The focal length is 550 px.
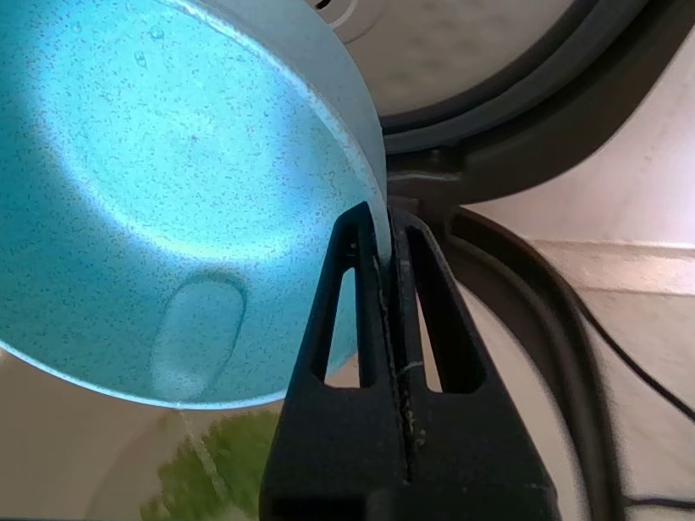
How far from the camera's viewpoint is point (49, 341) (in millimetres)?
139

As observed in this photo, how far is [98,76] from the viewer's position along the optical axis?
0.440ft

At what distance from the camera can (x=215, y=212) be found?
0.530 feet

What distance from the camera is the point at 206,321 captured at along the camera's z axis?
0.156 m

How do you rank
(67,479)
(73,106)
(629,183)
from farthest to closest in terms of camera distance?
1. (629,183)
2. (67,479)
3. (73,106)

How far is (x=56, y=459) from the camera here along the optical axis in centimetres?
21.8

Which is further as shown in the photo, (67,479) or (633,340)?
(633,340)

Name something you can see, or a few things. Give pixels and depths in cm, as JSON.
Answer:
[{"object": "thin trickle", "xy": [199, 441], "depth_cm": 26.9}]

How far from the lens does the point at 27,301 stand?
138mm

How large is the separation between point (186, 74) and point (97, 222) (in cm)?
5.1

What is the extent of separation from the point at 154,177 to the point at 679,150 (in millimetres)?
347

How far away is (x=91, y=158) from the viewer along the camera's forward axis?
0.486 feet

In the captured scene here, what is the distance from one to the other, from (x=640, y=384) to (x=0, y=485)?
1.255ft

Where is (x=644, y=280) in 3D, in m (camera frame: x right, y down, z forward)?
(0.233, 0.015, 0.439)

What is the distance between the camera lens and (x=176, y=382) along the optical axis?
145 mm

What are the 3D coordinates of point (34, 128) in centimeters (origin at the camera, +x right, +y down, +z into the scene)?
(-8.0, -3.4, 13.6)

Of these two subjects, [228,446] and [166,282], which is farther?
[228,446]

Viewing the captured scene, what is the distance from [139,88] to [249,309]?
0.066 metres
